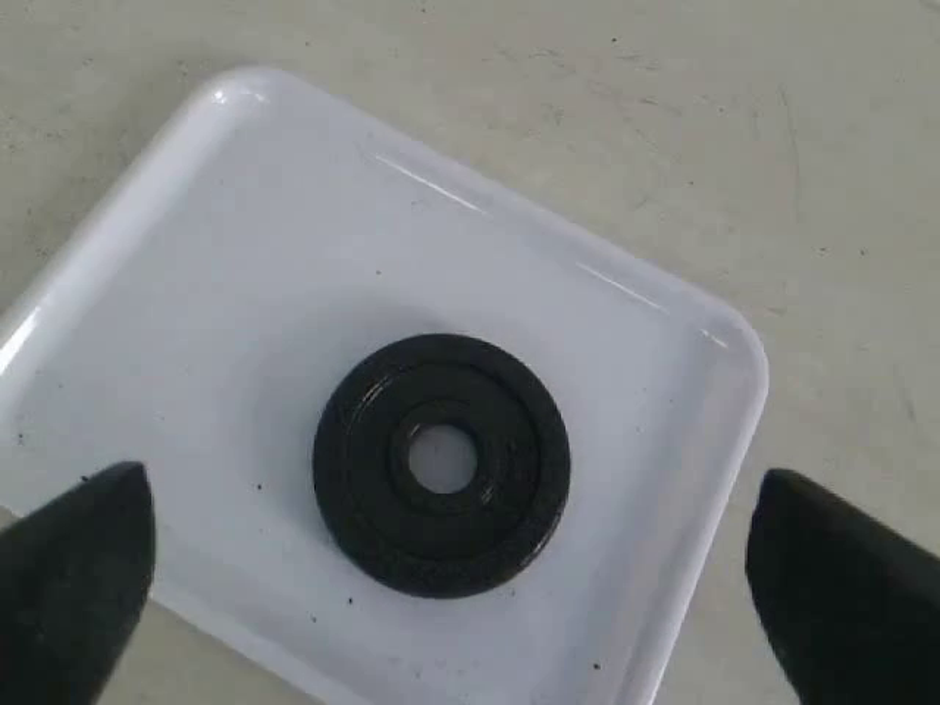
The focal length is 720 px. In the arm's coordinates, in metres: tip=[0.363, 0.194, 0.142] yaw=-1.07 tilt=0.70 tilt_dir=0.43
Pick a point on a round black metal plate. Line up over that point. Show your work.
Round black metal plate: pixel (432, 544)
Spot straight below the gripper: (433, 548)
Offset right in the picture ≈ 0.000 m
Offset up in the picture ≈ 0.001 m
Picture right, in the arm's axes = (cos(yaw), sin(yaw)) = (cos(-1.07), sin(-1.07)) = (0.480, -0.877)
Picture up, in the arm's axes = (-sin(yaw), cos(yaw)) = (0.877, 0.480)
Move = offset right · picture right + offset up · picture up = 0.000 · (0.480, -0.877) + 0.001 · (0.877, 0.480) = (0.001, 0.000) m
Target = tip + move = (0.363, 0.194) + (0.001, 0.000) = (0.364, 0.194) m
Length of the move = √(0.001² + 0.000²) = 0.001 m
Lined up to begin with (within 0.02 m)? 0.001 < 0.02, so yes
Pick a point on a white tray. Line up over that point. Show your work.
White tray: pixel (282, 235)
Spot straight below the gripper: (433, 548)
Offset right in the picture ≈ -0.065 m
Offset up in the picture ≈ 0.123 m
Picture right, in the arm's axes = (cos(yaw), sin(yaw)) = (cos(-1.07), sin(-1.07)) = (0.480, -0.877)
Picture up, in the arm's axes = (-sin(yaw), cos(yaw)) = (0.877, 0.480)
Move = offset right · picture right + offset up · picture up = -0.065 · (0.480, -0.877) + 0.123 · (0.877, 0.480) = (0.077, 0.116) m
Target = tip + move = (0.363, 0.194) + (0.077, 0.116) = (0.440, 0.310) m
Length of the move = √(0.077² + 0.116²) = 0.139 m
Lined up to begin with (within 0.02 m)? 0.139 ≥ 0.02, so no
